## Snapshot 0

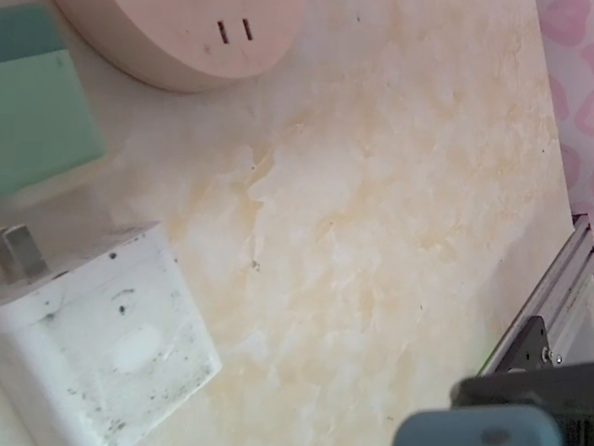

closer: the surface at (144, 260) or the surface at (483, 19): the surface at (144, 260)
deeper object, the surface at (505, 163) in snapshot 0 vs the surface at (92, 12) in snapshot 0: the surface at (505, 163) in snapshot 0
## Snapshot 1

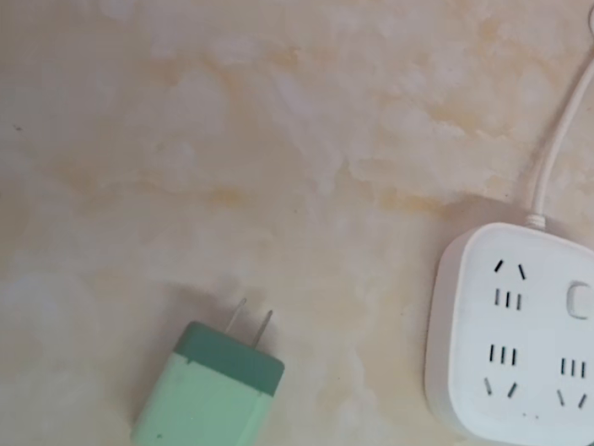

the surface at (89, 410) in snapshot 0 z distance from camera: 19.3 cm
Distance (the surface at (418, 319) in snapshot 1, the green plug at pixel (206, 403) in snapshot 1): 10.6 cm
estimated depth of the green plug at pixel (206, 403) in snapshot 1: 23.1 cm
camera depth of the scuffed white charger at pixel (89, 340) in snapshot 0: 19.4 cm
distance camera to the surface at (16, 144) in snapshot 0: 19.0 cm
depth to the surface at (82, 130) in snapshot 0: 20.3 cm
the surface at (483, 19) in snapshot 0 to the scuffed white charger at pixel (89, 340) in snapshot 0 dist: 39.5 cm
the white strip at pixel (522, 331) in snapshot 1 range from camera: 25.7 cm
